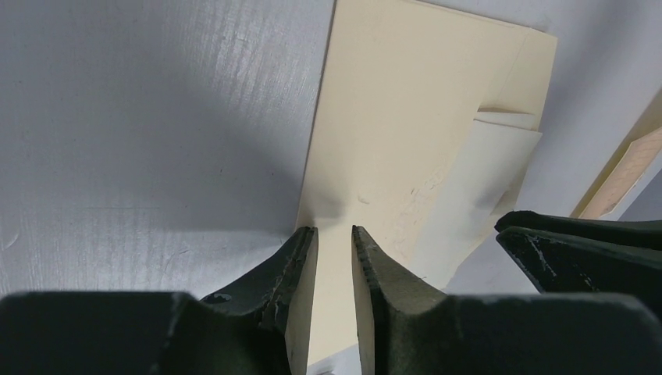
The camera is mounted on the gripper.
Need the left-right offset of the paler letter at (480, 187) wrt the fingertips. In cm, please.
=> Looks like 9.8 centimetres to the right.
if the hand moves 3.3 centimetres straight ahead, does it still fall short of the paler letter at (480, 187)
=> Yes
